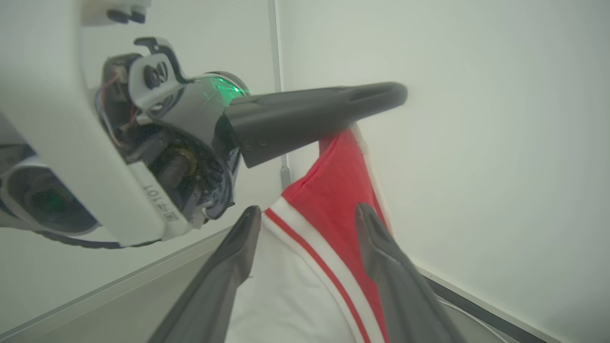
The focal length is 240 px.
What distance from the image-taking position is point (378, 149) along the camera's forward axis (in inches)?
25.91

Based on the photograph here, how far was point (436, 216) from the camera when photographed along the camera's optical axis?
1.949ft

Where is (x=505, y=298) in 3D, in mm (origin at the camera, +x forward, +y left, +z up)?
(527, -482, -300)

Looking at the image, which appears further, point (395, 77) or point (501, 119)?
point (395, 77)

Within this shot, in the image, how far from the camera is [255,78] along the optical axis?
0.766 meters

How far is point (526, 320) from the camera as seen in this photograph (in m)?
0.506

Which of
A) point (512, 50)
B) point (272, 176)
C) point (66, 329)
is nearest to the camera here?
point (512, 50)

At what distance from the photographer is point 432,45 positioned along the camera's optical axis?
0.477 meters

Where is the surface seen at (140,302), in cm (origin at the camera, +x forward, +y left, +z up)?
(65.8, 46.4, -37.7)

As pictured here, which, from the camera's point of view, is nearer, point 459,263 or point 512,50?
point 512,50

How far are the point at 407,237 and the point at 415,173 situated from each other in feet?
0.682

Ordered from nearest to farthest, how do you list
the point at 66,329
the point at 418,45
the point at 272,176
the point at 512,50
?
1. the point at 512,50
2. the point at 418,45
3. the point at 66,329
4. the point at 272,176

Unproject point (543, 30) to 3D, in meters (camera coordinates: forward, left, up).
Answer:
(0.349, -0.391, 0.229)

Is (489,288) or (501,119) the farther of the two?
(489,288)

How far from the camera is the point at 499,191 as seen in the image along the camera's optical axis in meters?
0.472

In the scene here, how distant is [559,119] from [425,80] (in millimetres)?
243

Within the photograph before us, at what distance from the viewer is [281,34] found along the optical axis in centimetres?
77.3

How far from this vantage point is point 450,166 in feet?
1.741

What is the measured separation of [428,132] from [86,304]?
3.327 ft

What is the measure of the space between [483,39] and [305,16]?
0.476m

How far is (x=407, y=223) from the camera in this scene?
0.666 metres

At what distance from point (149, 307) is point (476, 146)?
91.8 centimetres

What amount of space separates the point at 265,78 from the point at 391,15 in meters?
0.427
